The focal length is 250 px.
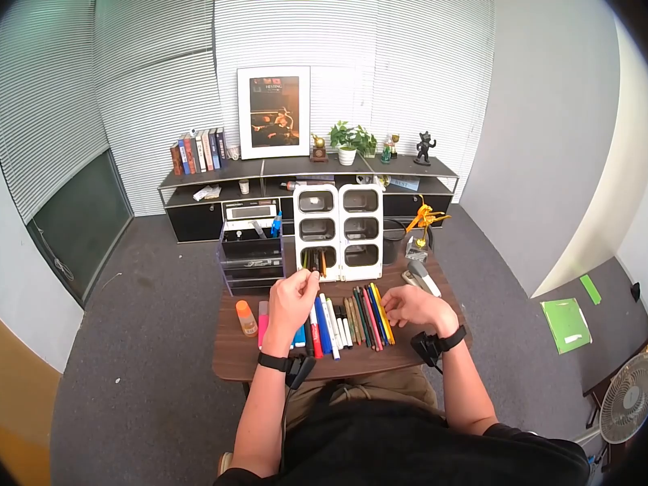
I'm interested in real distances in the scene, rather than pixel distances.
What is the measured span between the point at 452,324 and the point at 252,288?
17.44 inches

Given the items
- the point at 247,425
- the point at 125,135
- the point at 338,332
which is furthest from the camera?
the point at 125,135

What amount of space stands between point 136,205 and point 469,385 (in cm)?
266.6

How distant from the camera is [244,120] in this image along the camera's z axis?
1589 millimetres

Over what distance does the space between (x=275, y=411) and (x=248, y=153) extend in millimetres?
1745

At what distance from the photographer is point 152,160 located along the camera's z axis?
1682 mm

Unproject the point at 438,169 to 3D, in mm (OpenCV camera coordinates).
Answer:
(993, -627, 1924)

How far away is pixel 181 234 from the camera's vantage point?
5.510ft

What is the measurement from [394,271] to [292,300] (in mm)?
342

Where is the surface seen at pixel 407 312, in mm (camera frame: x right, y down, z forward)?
(160, 130, 439)

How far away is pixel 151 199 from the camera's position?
1854 mm

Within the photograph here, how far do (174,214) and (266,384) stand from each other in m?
1.635

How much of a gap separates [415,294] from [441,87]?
2.253 metres

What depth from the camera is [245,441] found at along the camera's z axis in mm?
314

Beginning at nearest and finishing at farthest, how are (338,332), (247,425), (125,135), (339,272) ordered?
(247,425) → (338,332) → (339,272) → (125,135)

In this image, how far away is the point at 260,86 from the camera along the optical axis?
1.478 meters

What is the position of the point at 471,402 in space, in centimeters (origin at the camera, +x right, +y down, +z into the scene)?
(27.3, 28.6, 32.3)

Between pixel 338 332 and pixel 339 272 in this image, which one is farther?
pixel 339 272

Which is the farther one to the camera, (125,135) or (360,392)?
(125,135)

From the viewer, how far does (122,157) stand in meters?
1.585

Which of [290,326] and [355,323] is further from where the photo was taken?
[355,323]

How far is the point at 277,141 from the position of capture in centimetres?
171.5

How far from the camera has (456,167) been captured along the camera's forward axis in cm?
226.7
